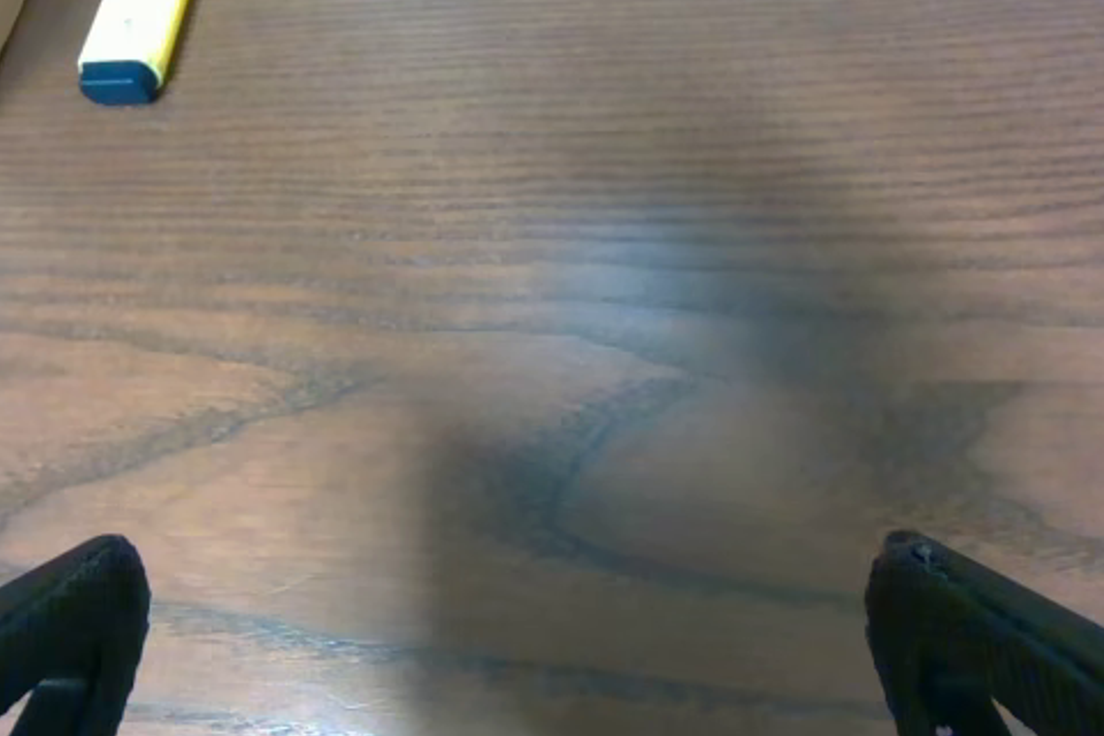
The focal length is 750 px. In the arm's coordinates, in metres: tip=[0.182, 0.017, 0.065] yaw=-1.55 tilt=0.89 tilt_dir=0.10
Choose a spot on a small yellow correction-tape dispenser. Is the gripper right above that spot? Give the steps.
Small yellow correction-tape dispenser: pixel (141, 12)
Where the gripper would land: (532, 636)
Gap right in the picture ≈ -0.125 m
Gap up in the picture ≈ 0.186 m
Picture right, in the arm's axes = (cos(yaw), sin(yaw)) = (cos(-1.55), sin(-1.55)) = (0.021, -1.000)
Picture up, in the arm's axes = (-sin(yaw), cos(yaw)) = (1.000, 0.021)
Move = gap right × picture right + gap up × picture up = -0.125 × (0.021, -1.000) + 0.186 × (1.000, 0.021) = (0.183, 0.129) m
Target = tip + move = (0.182, 0.017) + (0.183, 0.129) = (0.365, 0.146) m
Length of the move = √(0.183² + 0.129²) = 0.224 m
Lined up (within 0.02 m)? 0.224 ≥ 0.02, so no
